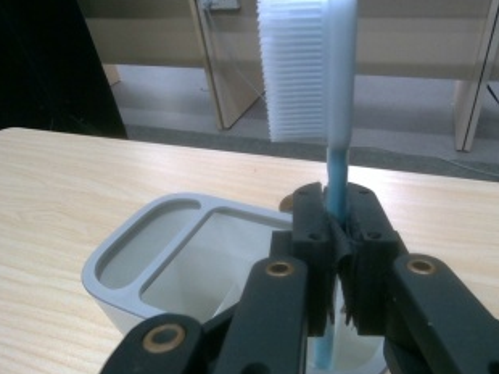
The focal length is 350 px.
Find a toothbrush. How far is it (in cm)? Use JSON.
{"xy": [308, 23], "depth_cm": 7.5}
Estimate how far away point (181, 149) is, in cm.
47.5
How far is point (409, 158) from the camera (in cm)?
157.7
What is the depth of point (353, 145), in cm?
169.0
